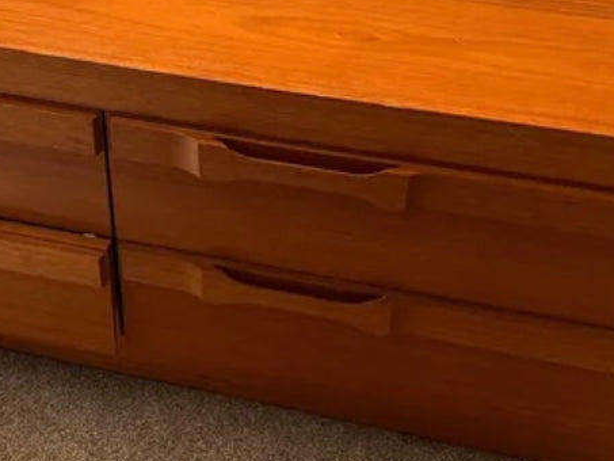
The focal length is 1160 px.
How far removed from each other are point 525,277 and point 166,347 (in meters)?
0.41

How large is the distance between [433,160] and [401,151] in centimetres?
3

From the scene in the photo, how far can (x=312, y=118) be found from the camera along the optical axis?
1.01 m

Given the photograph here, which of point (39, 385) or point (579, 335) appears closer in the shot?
point (579, 335)

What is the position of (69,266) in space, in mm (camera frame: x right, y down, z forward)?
(-246, 37, 1187)

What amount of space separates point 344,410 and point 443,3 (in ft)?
1.49

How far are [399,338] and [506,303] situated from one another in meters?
0.12

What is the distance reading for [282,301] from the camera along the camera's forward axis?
1.16m

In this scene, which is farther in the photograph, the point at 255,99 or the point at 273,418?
the point at 273,418

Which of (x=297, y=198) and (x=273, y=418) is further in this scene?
(x=273, y=418)

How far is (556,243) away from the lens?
1.06 m

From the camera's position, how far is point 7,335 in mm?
1310

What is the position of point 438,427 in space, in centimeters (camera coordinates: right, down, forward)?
(14, 21, 127)

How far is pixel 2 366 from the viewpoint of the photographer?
4.45ft

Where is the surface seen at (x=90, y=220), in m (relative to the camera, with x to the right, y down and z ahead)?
(-0.22, -0.01, 1.16)

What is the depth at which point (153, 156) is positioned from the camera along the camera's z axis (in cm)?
108

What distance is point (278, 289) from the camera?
116cm

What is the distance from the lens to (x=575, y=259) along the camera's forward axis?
1.07 metres

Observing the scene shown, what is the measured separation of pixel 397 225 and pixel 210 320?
0.84ft

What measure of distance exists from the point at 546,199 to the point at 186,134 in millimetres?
322

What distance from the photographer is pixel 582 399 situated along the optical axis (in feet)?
3.89
